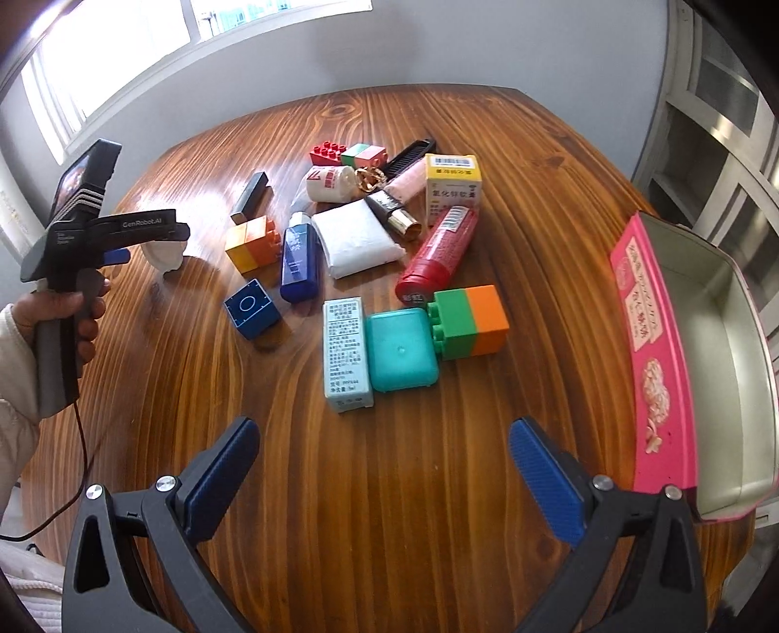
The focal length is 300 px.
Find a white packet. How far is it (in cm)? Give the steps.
Location: (355, 242)
Edge pixels: (322, 248), (383, 228)
Apparent size = √((383 − 322)² + (248 − 228)²) = 64 px
Real size ≈ 5.0 cm
Distance from the camera = focal length × real size ÷ apparent size = 300 × 5.0 ÷ 64 = 23.4 cm
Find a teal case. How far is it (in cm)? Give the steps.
Location: (401, 354)
Edge pixels: (394, 310), (406, 388)
Apparent size = √((406 − 394)² + (388 − 310)²) = 79 px
Real size ≈ 4.9 cm
Distance from the camera = focal length × real size ÷ apparent size = 300 × 4.9 ÷ 79 = 18.6 cm
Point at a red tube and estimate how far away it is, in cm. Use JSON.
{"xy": [428, 273], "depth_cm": 18.3}
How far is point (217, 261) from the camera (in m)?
0.259
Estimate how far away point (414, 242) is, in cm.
24.0
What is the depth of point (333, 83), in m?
0.566
